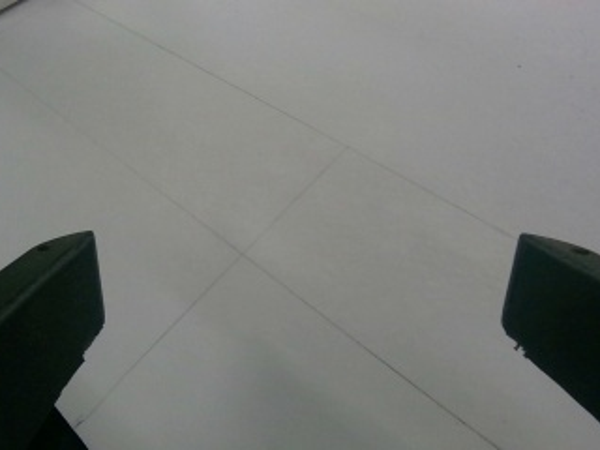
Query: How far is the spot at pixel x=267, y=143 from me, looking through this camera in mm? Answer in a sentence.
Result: Judging by eye, the spot at pixel x=267, y=143 is 250mm from the camera.
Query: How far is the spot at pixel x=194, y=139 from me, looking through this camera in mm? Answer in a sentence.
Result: Judging by eye, the spot at pixel x=194, y=139 is 254mm from the camera.
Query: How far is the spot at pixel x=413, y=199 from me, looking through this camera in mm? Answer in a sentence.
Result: Judging by eye, the spot at pixel x=413, y=199 is 227mm from the camera.
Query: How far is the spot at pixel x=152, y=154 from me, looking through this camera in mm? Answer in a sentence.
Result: Judging by eye, the spot at pixel x=152, y=154 is 248mm from the camera.
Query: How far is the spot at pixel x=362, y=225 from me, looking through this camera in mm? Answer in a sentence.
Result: Judging by eye, the spot at pixel x=362, y=225 is 219mm from the camera.
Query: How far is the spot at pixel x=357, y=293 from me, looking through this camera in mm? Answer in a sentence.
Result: Judging by eye, the spot at pixel x=357, y=293 is 200mm from the camera.
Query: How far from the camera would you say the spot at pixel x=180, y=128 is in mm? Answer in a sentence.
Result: Judging by eye, the spot at pixel x=180, y=128 is 259mm from the camera.
